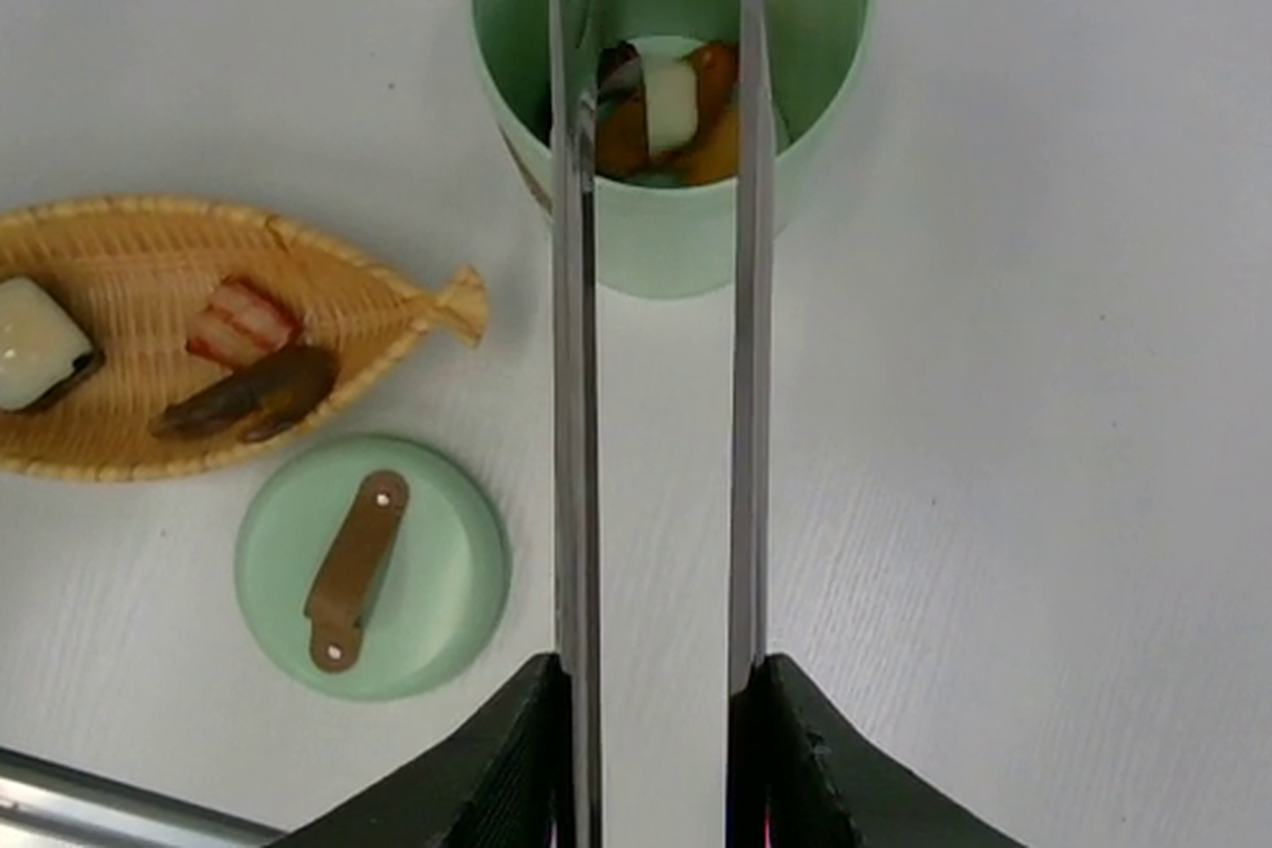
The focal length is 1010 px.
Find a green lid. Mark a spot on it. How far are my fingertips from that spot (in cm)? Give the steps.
Where the fingertips would meet: at (656, 662), depth ≈ 14.9 cm
Green lid: at (435, 606), depth ≈ 39.4 cm
Forward = object depth − fingertip depth = 39.4 − 14.9 = 24.5 cm
Right of the fingertips ≈ -9.3 cm
Down from the fingertips ≈ 1.1 cm
Total distance = √(forward² + right² + down²) = √(24.5² + (-9.3)² + 1.1²) = 26.2 cm
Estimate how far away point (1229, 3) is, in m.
0.408
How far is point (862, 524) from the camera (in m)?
0.419
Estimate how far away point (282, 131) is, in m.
0.401
